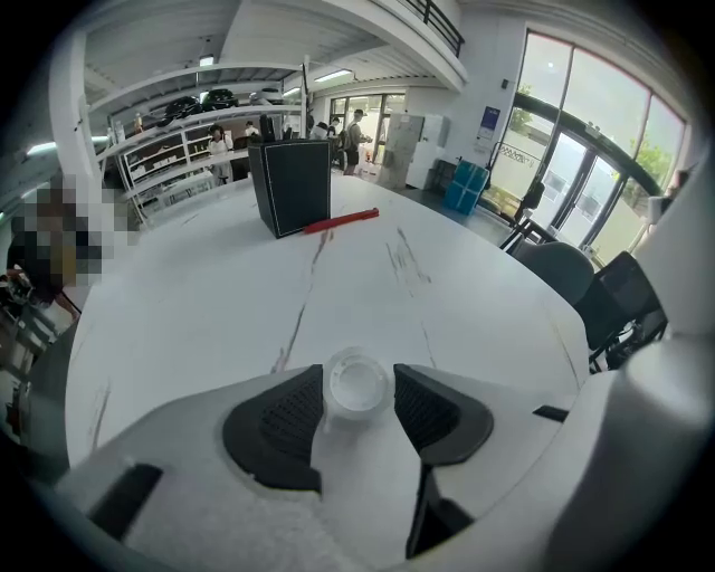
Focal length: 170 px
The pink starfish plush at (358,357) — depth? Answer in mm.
Can't see any pink starfish plush

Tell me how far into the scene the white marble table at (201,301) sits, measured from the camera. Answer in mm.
134 mm

